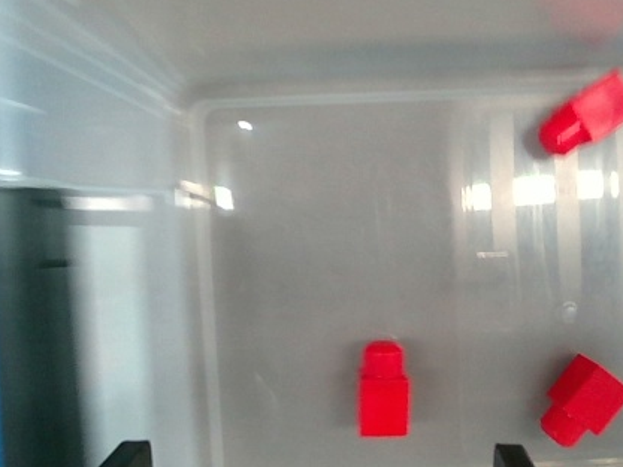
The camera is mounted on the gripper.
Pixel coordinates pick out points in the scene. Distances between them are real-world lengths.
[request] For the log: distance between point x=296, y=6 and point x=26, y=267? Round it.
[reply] around 0.17 m
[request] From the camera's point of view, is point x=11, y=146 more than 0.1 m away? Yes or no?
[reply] yes
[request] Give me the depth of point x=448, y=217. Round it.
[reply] around 0.38 m
